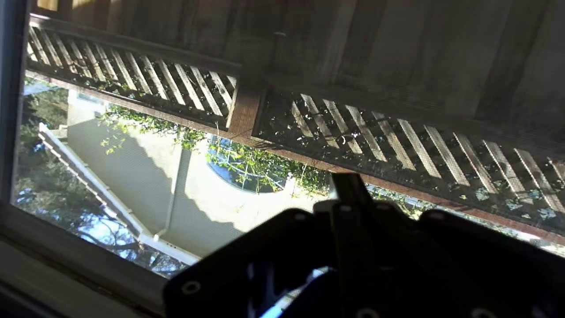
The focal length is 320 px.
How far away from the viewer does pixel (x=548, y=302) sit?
8.9 cm
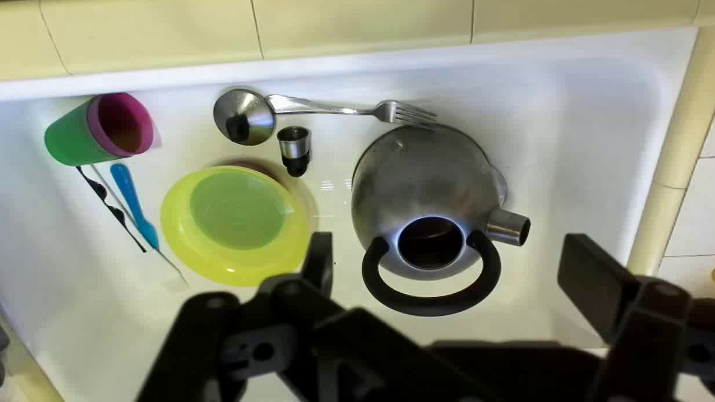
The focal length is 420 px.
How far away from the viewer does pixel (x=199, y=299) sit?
10.8 cm
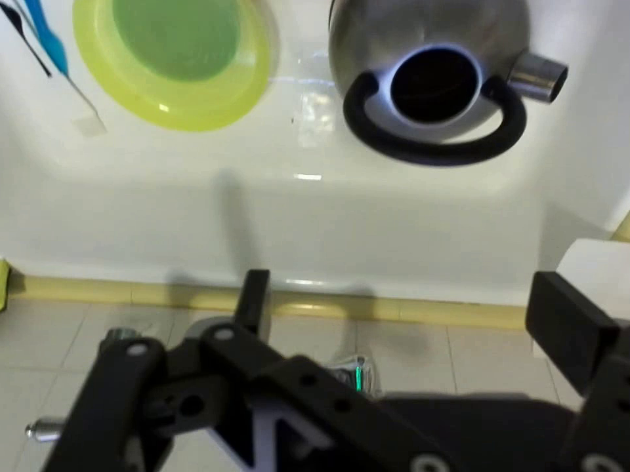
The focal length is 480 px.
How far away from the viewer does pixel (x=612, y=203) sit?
47.3 cm
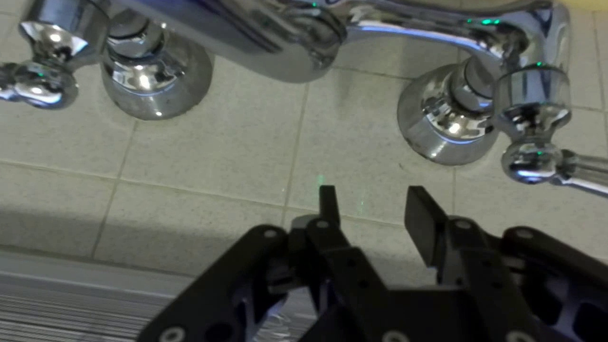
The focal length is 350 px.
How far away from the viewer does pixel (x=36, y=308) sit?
18.3 cm
